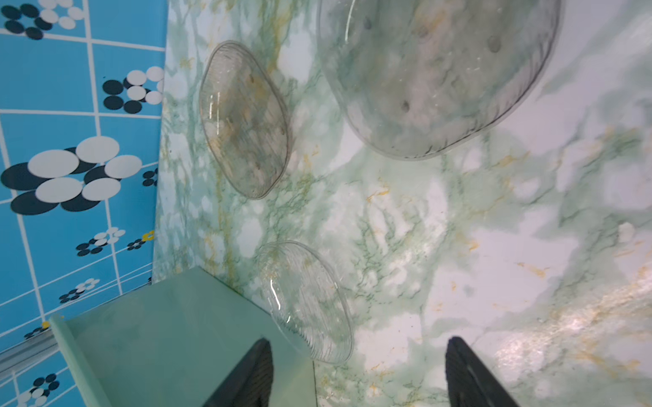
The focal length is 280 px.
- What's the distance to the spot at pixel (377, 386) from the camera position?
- ~30.6cm.
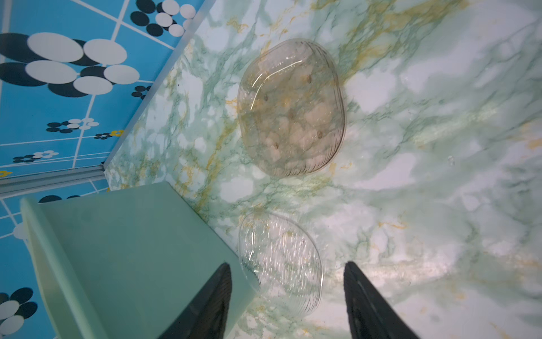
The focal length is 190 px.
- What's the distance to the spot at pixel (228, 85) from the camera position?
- ~28.5cm.
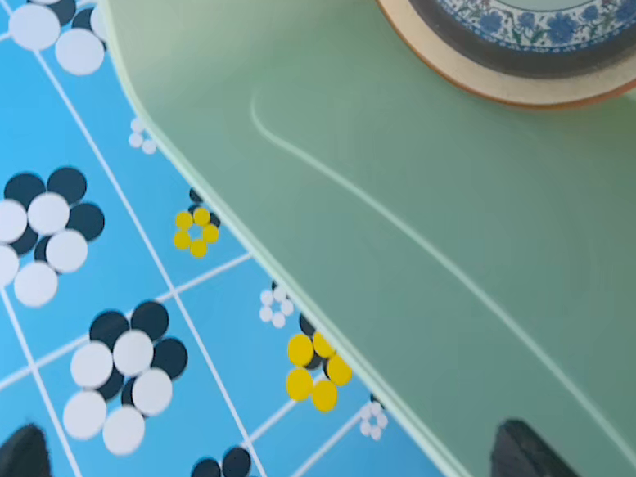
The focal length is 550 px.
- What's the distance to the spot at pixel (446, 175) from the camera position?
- ~24.8cm.
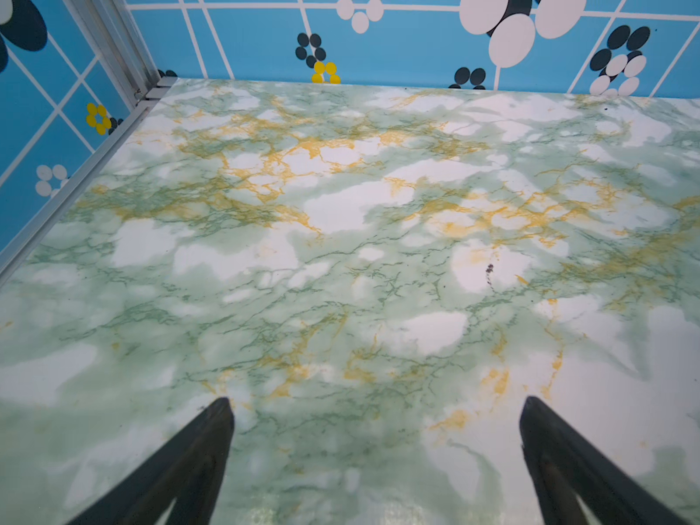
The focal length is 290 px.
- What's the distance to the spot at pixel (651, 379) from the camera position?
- ~15.6cm.
